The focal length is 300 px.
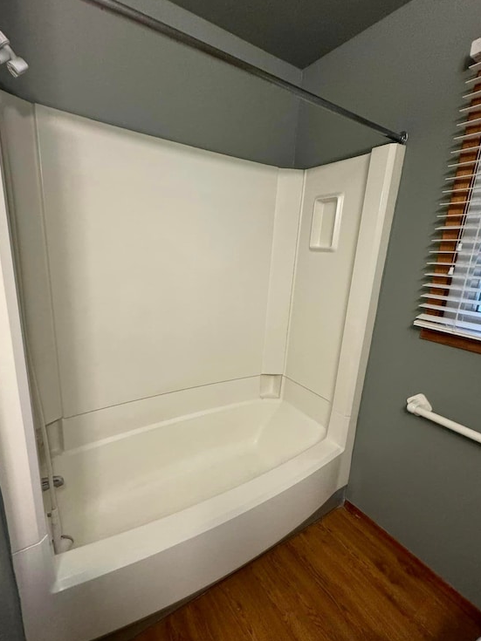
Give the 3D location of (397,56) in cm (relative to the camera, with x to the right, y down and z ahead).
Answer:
(69, -116, 134)

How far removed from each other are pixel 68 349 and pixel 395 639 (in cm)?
177

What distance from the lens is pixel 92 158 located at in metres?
1.28

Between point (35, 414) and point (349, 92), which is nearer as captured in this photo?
point (35, 414)

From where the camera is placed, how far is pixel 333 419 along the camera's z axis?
5.26 feet

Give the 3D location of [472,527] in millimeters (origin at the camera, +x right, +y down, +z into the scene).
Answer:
(928, 828, 1188)

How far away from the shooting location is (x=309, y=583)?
129cm

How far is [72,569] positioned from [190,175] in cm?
162

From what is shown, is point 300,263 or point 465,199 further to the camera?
point 300,263

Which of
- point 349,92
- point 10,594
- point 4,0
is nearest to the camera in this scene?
point 10,594

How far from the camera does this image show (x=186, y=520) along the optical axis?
1.05 meters

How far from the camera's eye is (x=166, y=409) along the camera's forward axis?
1.69 m

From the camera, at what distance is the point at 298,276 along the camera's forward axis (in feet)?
6.09

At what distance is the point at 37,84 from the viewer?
1.16 metres

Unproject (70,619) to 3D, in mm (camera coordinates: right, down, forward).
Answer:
(-505, 889, 872)

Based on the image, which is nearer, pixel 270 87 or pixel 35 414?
pixel 35 414

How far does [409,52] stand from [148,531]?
2137mm

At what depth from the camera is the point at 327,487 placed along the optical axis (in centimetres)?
152

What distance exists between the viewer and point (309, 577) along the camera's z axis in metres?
1.31

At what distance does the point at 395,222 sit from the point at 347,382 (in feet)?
2.61

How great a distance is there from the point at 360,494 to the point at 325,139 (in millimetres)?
1983

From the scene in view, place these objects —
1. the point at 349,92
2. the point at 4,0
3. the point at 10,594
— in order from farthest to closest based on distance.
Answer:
the point at 349,92, the point at 4,0, the point at 10,594

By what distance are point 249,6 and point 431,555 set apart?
260 centimetres
